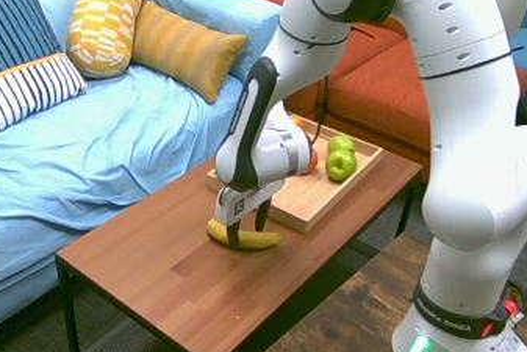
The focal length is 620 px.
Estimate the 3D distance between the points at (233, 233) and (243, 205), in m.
0.078
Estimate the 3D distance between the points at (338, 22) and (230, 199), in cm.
41.9
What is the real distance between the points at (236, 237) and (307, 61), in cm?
46.0
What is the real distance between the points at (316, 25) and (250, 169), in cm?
26.6
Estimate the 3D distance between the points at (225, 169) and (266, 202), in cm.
27.1
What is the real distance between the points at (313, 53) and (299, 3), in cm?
7.9
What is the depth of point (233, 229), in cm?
128.9
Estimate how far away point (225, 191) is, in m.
1.212
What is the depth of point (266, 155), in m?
1.074
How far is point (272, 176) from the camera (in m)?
1.092
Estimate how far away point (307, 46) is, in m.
0.949
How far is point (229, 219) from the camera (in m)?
1.233
